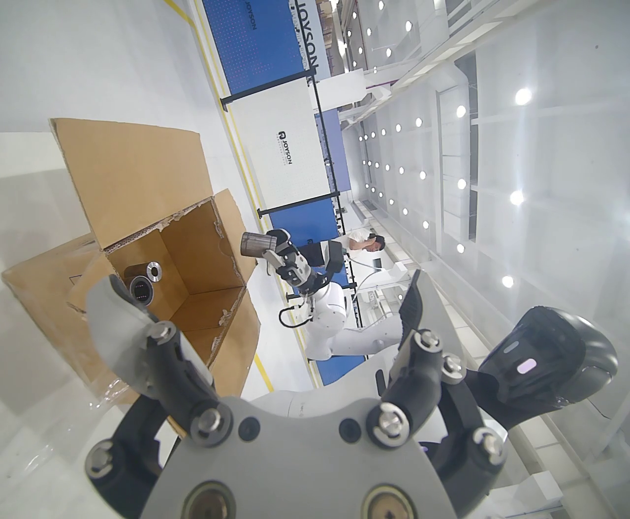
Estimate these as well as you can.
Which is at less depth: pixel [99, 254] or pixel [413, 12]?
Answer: Pixel [99, 254] sits closer.
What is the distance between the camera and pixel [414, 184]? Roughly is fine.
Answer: The camera is 7.4 metres from pixel [414, 184].
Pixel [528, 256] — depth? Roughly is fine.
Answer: 4.5 metres, roughly.
